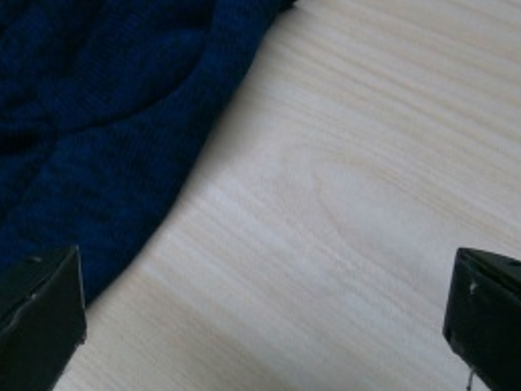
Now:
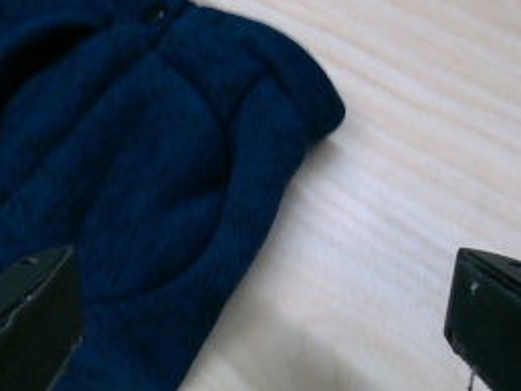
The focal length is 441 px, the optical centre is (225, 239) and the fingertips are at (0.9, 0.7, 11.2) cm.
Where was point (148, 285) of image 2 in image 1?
[140, 101]
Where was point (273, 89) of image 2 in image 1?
out of view
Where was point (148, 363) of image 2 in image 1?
[142, 179]
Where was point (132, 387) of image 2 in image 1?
[127, 203]
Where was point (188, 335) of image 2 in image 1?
[180, 146]
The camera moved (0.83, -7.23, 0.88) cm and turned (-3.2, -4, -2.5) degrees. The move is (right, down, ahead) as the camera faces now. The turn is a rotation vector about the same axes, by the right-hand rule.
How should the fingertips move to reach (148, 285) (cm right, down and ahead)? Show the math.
In image 1: (140, 101)
Lens distortion: small
Corrected for the turn = (140, 101) rotated by (3.2, 4, 2.5) degrees = (177, 72)
Shift in y = 72 - 285 = -213 px
Pixels from centre = 72 - 239 = -167 px
Depth = (focal length · move down - pixels from centre · move ahead) / shift = (441 · (-7.23) - (-167) · 0.88) / (-213) = (-3188.43 - (-146.96)) / (-213) = -3041.47 / (-213) = 14.3 cm
Right of the camera = (x - centre x) · depth / focal length = (148 - 225) · 14.3 / 441 = -2.5 cm
Down from the camera = (y - centre y) · depth / focal length = (285 - 239) · 14.3 / 441 = 1.5 cm
From the fingertips = (right, down, depth) - fingertips = (-2.5, 1.5, 14.3) - (0.9, 0.7, 11.2) = (-3.4, 0.8, 3.1) cm
Between the fingers? no
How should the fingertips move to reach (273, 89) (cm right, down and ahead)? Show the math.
In image 1: out of view, so can't triangulate
Depth by eye ≈ 15.9 cm
Right of the camera = (x - centre x) · depth / focal length = (273 - 225) · 15.9 / 441 = 1.7 cm
Down from the camera = (y - centre y) · depth / focal length = (89 - 239) · 15.9 / 441 = -5.4 cm
From the fingertips = (right, down, depth) - fingertips = (1.7, -5.4, 15.9) - (0.9, 0.7, 11.2) = (0.8, -6.1, 4.7) cm
Between the fingers? no
